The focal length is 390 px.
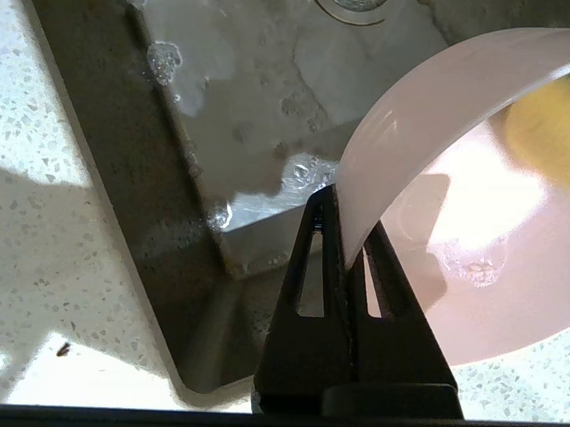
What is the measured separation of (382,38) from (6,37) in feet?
1.154

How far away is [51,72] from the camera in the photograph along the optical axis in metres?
0.191

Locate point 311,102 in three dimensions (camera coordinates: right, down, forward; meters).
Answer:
(0.029, -0.120, 0.415)

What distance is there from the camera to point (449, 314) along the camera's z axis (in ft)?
0.530

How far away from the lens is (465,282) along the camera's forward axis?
6.57 inches

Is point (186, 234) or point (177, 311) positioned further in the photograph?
point (186, 234)

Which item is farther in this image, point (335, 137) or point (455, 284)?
point (335, 137)

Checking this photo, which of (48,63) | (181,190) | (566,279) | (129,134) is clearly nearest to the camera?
(566,279)

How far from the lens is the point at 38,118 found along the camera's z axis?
189mm

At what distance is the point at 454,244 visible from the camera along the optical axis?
0.170m

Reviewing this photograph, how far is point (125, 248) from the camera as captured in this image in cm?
20.0

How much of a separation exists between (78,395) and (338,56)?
38.0cm

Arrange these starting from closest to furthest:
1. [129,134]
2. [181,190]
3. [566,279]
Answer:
1. [566,279]
2. [129,134]
3. [181,190]

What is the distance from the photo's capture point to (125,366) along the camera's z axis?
19.7 centimetres

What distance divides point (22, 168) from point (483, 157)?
0.211m

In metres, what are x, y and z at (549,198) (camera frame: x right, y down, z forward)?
(0.109, -0.006, 0.153)

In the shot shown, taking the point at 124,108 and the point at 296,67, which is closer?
the point at 124,108

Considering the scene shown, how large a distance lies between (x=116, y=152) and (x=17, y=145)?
5.3 centimetres

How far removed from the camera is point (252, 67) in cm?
40.8

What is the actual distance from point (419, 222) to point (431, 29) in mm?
349

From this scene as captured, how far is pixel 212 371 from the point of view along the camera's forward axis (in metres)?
0.226

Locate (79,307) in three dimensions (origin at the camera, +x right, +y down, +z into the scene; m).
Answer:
(-0.102, 0.047, 0.194)

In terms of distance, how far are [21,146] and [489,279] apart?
22.7cm
